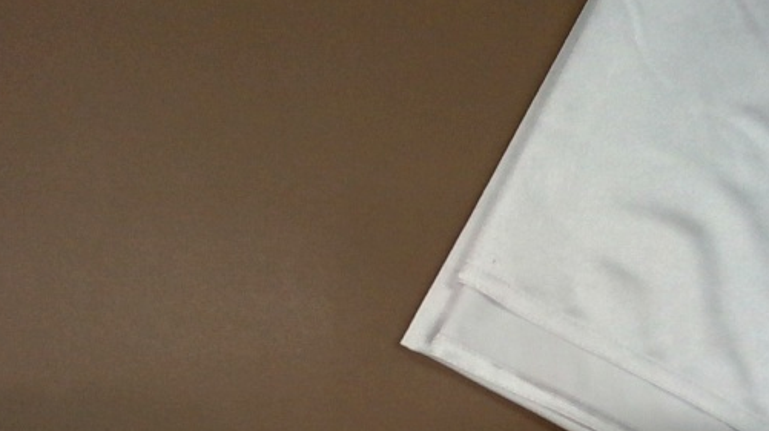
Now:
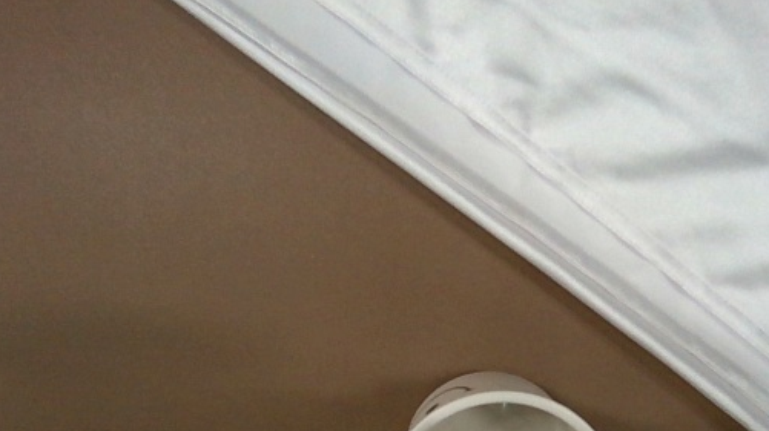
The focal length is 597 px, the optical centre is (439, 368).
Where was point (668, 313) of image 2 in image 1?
out of view
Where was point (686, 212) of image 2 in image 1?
out of view
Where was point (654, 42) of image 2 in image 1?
out of view
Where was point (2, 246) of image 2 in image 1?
out of view
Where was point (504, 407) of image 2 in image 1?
out of view
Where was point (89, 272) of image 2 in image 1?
out of view
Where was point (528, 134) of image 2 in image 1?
out of view
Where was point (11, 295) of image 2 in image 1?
out of view
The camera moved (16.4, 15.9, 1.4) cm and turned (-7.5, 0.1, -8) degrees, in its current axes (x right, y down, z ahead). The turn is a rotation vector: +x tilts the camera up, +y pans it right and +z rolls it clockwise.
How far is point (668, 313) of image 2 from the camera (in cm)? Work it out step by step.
In image 1: out of view, so can't triangulate
Depth ≈ 30.0 cm
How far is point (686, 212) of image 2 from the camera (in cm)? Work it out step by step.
In image 1: out of view, so can't triangulate
Depth ≈ 29.5 cm
